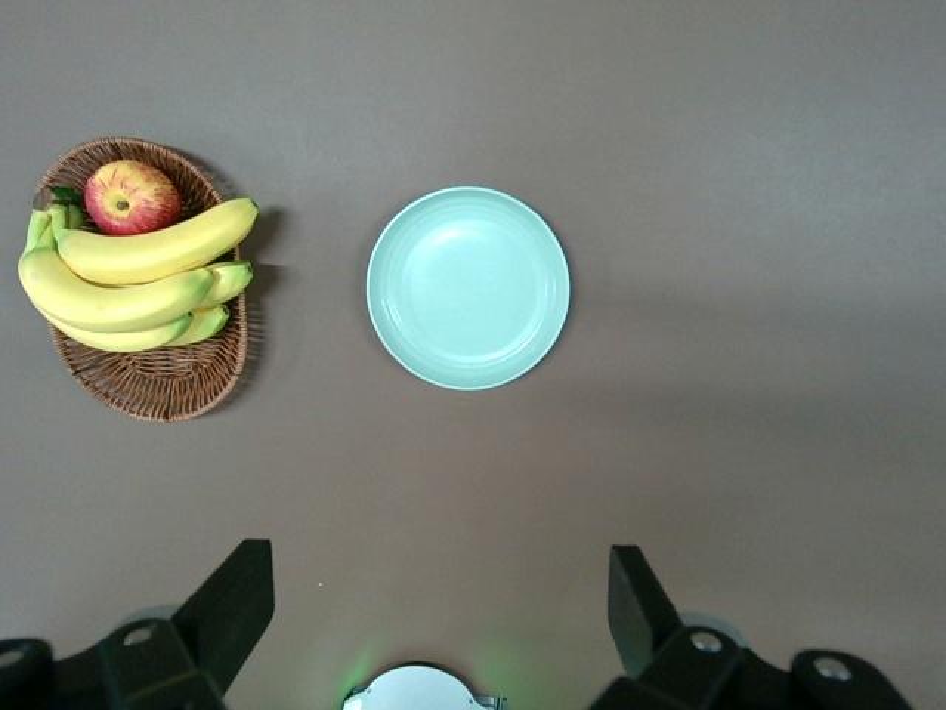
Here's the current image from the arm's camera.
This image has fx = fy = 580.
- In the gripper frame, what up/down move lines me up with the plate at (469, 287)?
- 10.0 cm up
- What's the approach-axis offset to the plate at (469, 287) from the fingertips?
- 42.5 cm
